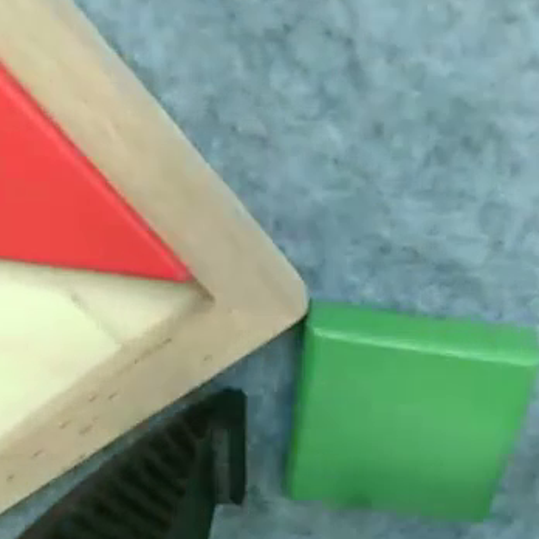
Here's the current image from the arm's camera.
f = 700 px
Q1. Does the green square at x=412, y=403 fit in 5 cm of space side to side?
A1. Yes

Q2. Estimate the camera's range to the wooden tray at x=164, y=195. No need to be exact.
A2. About 10 cm

